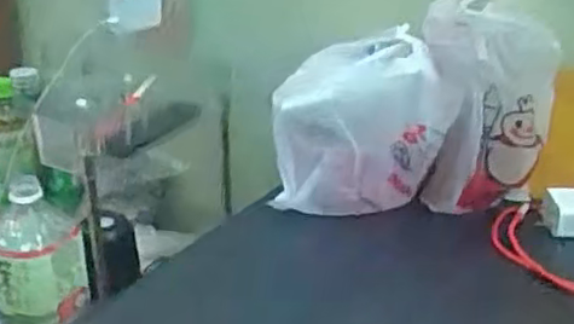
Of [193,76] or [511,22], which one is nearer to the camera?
[511,22]

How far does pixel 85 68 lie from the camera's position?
3.388ft

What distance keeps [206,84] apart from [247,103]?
56 millimetres

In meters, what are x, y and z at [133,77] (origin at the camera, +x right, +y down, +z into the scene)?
(-0.196, -0.107, 1.024)

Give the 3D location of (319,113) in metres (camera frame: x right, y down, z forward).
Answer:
(0.030, -0.044, 0.713)

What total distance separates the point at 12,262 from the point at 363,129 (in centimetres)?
35.1

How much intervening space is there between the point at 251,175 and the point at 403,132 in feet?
1.159

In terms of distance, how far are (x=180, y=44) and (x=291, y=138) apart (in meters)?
0.316

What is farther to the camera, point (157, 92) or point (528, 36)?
point (157, 92)

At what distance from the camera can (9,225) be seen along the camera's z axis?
80.1cm

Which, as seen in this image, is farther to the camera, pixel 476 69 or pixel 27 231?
pixel 27 231

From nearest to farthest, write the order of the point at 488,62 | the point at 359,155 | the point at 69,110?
1. the point at 488,62
2. the point at 359,155
3. the point at 69,110

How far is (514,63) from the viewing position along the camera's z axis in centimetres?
67.4

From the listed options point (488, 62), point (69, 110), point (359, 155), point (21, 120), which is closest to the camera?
point (488, 62)

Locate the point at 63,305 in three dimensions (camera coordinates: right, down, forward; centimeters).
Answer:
(-22.5, 14.5, 80.5)

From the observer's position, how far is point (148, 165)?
1.031 m

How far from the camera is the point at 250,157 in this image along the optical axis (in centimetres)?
102.9

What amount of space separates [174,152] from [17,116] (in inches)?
8.61

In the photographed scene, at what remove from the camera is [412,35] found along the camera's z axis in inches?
29.02

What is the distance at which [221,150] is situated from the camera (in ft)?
3.398

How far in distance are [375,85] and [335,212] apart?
0.141 metres

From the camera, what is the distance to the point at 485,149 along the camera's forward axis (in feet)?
2.362

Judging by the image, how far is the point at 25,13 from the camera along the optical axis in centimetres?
111.0
